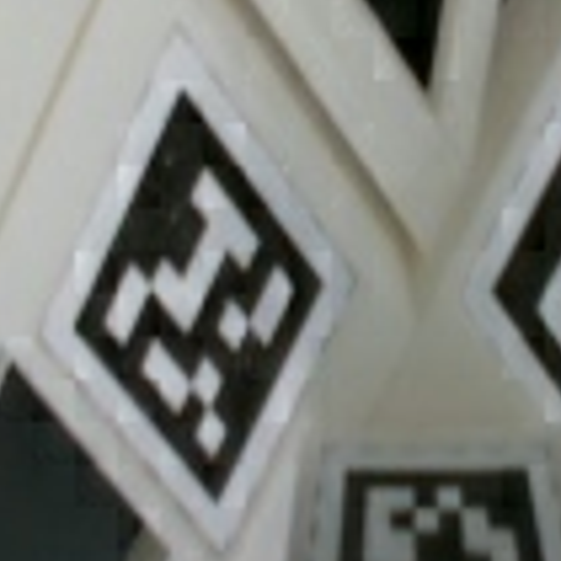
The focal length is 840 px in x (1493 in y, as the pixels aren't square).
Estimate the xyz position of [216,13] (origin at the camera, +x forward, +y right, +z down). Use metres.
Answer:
(0.098, -0.007, -0.017)

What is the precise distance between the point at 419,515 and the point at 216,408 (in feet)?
0.11

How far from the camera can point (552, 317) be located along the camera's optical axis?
0.10m

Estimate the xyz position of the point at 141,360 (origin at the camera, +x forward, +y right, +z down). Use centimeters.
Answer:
(10.4, -1.6, 0.5)

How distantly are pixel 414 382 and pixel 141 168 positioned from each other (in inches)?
1.39

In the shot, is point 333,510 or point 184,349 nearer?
point 333,510

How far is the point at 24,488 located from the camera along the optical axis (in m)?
0.21

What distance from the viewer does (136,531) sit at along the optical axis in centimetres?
21.9

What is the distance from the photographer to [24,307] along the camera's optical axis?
0.337 ft

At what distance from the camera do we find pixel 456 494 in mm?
79

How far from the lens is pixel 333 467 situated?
83mm

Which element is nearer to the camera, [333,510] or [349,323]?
[333,510]

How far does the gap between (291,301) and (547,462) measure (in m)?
0.03

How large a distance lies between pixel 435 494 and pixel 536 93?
0.03 metres

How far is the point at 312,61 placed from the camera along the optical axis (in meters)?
0.10

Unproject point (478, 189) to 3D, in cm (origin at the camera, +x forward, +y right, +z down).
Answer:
(10.0, 2.4, -0.6)

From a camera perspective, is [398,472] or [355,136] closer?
[398,472]

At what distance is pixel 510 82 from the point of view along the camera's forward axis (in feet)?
0.34

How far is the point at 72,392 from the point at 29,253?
0.01 metres

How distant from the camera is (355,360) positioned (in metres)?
0.10
